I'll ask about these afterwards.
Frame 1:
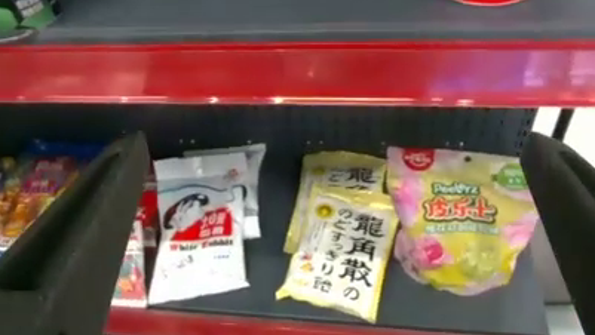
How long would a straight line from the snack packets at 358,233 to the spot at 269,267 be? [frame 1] Estimated: 13.3 centimeters.
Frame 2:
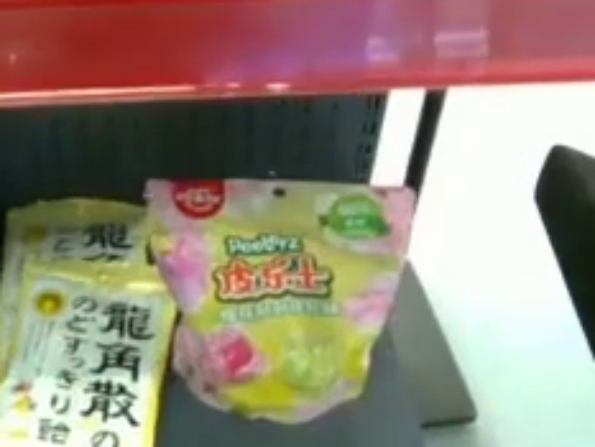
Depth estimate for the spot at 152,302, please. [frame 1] The spot at 152,302 sits about 66.1 centimeters away.
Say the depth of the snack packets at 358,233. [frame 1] 68.0 centimeters or so.
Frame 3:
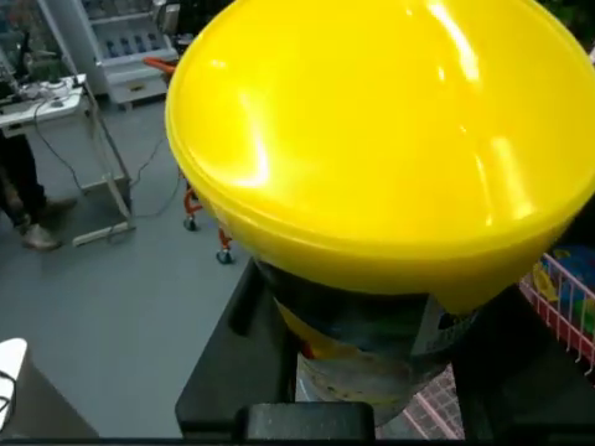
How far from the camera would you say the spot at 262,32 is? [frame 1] 30.7 centimeters.
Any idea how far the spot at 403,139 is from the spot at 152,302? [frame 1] Roughly 44.3 centimeters.
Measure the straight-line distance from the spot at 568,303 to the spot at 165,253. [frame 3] Looks like 185.3 centimeters.
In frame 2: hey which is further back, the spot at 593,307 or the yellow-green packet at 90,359 Farther: the yellow-green packet at 90,359
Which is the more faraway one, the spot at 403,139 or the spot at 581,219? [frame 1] That would be the spot at 403,139.
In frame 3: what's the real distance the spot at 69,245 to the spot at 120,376 roughly 112.8 centimeters
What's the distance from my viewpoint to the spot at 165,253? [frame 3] 215.8 centimeters, roughly.
